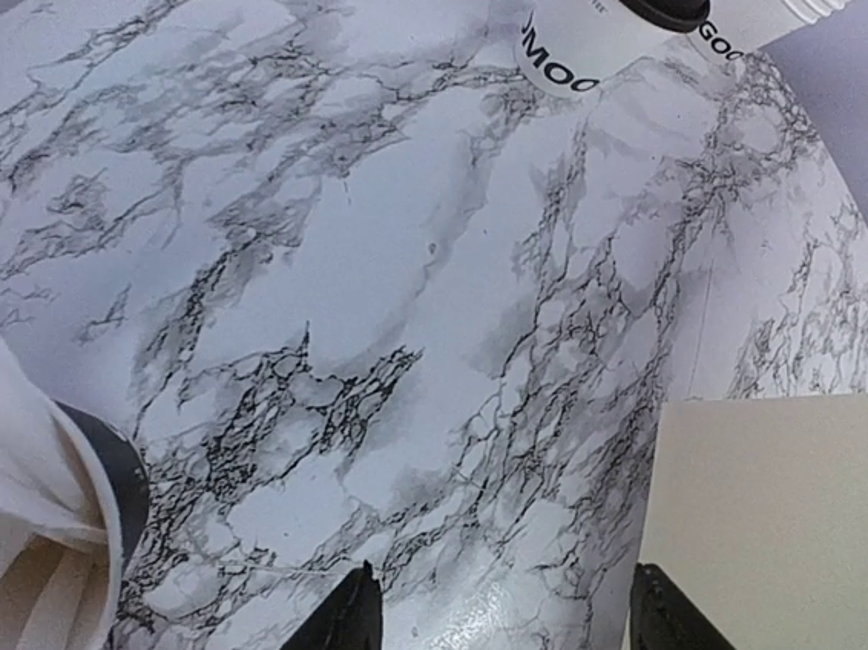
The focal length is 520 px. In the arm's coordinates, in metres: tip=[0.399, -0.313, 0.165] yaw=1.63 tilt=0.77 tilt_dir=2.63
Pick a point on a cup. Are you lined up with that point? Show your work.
Cup: at (615, 0)
Where the gripper would land if lowered straight down: (352, 498)
Error right in the picture ≈ 0.098 m
Error up in the picture ≈ 0.243 m
Picture right, in the arm's axes = (cos(yaw), sin(yaw)) = (cos(1.63), sin(1.63)) = (-0.059, 0.998)
Picture up, in the arm's axes = (-sin(yaw), cos(yaw)) = (-0.998, -0.059)
Move = error right × picture right + error up × picture up = 0.098 × (-0.059, 0.998) + 0.243 × (-0.998, -0.059) = (-0.248, 0.083) m
New position = tip + move = (0.399, -0.313) + (-0.248, 0.083) = (0.151, -0.230) m
Length of the move = √((-0.248)² + 0.083²) = 0.262 m
Lined up (within 0.02 m)? 0.262 ≥ 0.02, so no
